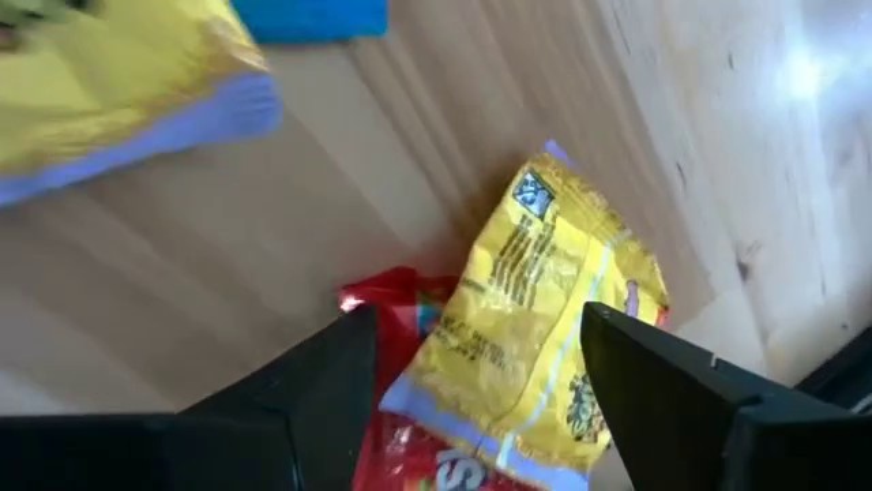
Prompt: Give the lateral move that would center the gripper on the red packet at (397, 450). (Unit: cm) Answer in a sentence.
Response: Lining my fingers up with the red packet at (397, 450) takes a sideways move of 2.3 centimetres left.

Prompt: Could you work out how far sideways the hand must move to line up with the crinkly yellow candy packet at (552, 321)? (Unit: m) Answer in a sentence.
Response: I need to move sideways to line up with the crinkly yellow candy packet at (552, 321), and the move is 0.017 metres right.

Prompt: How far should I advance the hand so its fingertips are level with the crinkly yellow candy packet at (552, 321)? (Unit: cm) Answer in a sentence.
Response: To be level with the crinkly yellow candy packet at (552, 321), the gripper must still advance 0.6 centimetres.

